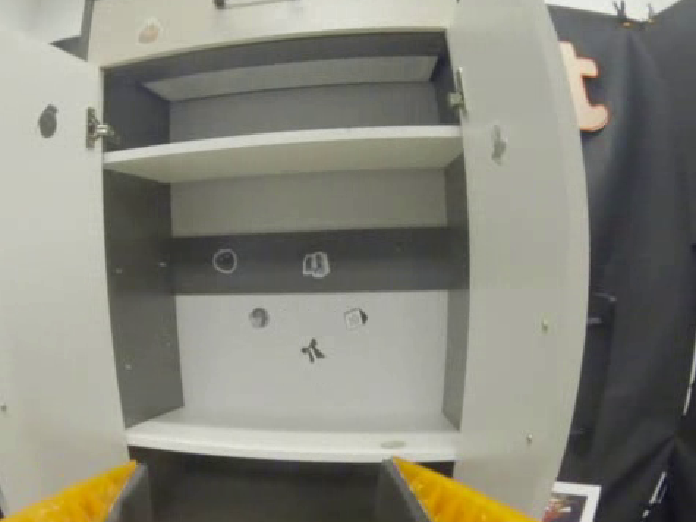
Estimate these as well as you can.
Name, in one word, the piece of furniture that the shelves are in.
Cabinet

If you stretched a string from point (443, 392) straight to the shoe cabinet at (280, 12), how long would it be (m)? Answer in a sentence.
A straight line from point (443, 392) to the shoe cabinet at (280, 12) would be 0.791 metres long.

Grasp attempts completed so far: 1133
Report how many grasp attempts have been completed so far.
1133 grasp attempts

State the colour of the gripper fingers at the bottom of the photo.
The gripper fingers are orange-yellow.

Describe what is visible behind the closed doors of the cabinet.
The cabinet doors are not closed; they are wide open, showing mostly empty shelves.

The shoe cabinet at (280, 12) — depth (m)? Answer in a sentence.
From the lens, the shoe cabinet at (280, 12) is about 0.535 metres away.

